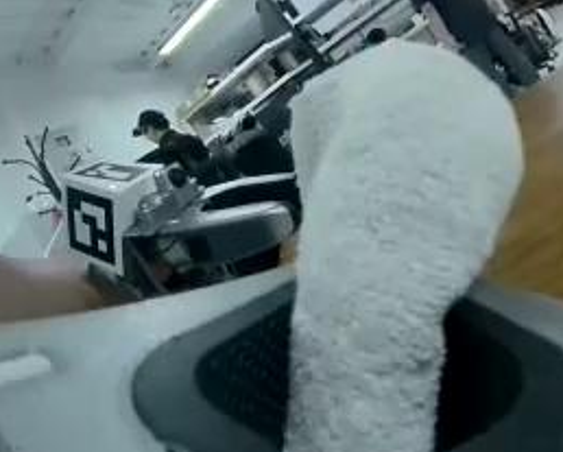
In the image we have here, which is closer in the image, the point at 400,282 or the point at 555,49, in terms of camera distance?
the point at 400,282

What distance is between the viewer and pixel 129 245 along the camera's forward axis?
0.849ft

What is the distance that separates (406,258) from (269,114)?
341.5cm

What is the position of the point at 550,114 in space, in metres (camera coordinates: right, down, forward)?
(0.418, -0.146, 0.385)

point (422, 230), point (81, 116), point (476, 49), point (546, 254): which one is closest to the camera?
point (422, 230)

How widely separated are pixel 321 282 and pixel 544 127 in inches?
19.27

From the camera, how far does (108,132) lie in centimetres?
313.7

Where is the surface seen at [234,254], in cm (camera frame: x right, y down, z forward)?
(-3.2, 2.0, 24.0)

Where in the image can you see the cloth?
(400,197)

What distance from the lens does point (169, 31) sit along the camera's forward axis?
368.7 centimetres

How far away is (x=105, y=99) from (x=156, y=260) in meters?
3.71

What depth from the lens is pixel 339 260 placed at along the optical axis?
3.68 inches

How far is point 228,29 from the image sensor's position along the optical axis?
386.6 cm

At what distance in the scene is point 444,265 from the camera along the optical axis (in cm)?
8.6

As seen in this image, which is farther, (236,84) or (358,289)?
(236,84)

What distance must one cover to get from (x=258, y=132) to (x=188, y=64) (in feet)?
8.31

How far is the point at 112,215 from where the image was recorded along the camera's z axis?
256mm

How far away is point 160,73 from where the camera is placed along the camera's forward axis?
4.03m
